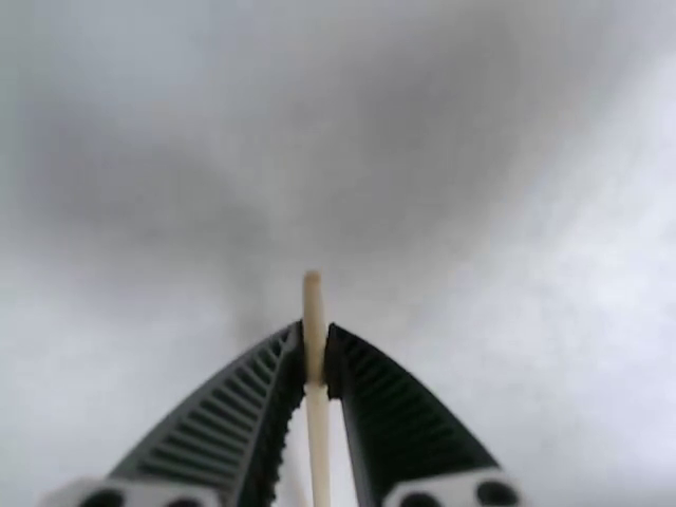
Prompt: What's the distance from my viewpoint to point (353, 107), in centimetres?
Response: 13 cm

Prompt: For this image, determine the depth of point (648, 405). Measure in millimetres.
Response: 182 mm

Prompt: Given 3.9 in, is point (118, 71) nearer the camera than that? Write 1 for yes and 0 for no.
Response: 0

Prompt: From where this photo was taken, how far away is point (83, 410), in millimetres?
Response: 183 mm

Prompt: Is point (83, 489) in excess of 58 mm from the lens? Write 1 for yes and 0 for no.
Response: 1

